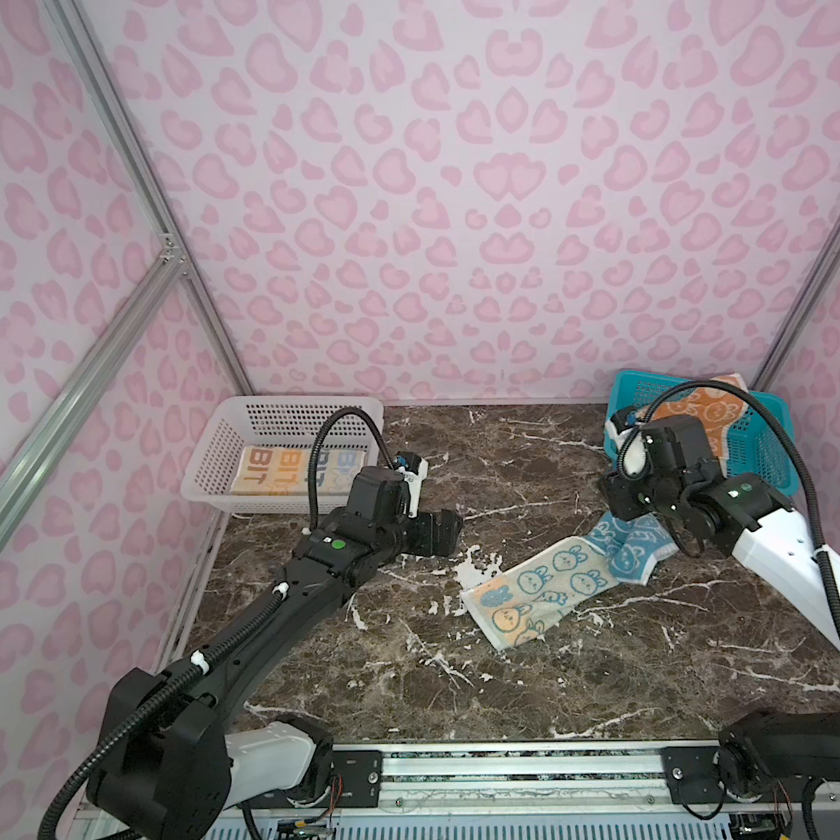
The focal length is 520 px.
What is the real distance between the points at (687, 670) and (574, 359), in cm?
66.2
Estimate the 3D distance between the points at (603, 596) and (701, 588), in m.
0.180
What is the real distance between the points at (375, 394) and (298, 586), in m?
0.766
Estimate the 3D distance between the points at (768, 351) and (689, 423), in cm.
72.2
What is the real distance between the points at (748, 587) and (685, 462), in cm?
49.4
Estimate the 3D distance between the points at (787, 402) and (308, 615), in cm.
108.9
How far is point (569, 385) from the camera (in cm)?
124.2
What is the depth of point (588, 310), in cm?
108.4
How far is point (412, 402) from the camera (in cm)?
125.6
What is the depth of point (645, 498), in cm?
67.7
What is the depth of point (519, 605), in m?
0.881
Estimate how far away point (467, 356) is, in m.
1.172
